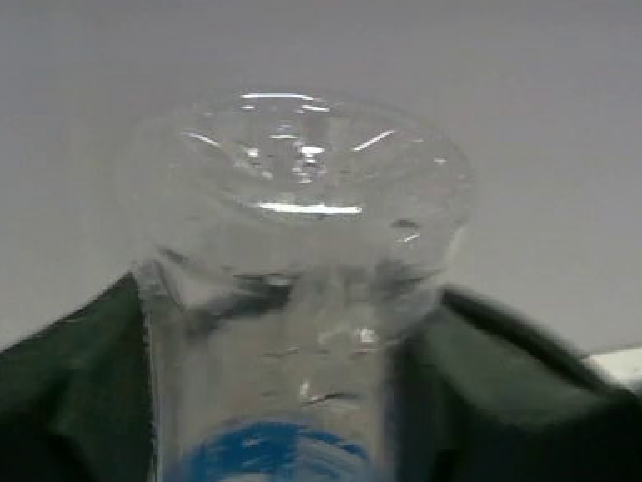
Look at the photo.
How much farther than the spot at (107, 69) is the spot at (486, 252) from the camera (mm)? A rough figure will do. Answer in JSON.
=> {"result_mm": 161}
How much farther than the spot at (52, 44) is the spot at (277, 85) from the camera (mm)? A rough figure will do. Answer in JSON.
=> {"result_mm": 46}
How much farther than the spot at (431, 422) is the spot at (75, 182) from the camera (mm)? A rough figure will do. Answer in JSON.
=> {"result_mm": 244}
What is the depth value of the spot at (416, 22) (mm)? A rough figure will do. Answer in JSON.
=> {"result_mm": 330}
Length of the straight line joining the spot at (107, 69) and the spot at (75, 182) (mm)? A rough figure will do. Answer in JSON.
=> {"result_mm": 66}
